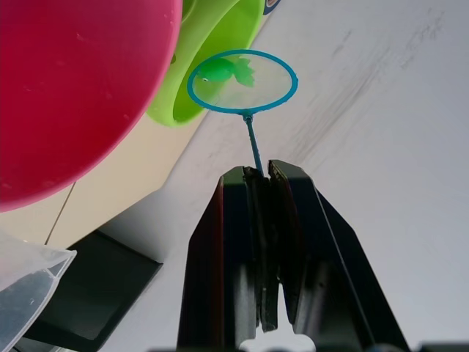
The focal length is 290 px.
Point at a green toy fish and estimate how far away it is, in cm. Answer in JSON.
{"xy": [218, 70], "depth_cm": 18.4}
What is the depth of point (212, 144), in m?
0.694
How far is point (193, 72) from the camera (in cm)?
17.4
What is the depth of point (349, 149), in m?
0.619
